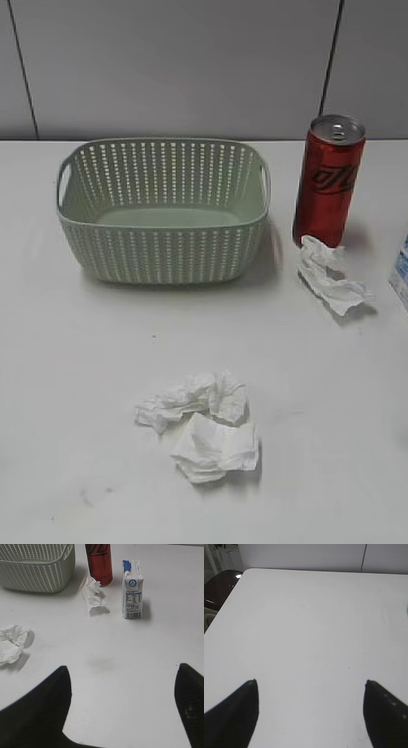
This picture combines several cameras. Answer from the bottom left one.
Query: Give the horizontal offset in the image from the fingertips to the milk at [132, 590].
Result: 2.1 cm to the right
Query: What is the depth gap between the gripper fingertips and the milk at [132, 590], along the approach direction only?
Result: about 29.8 cm
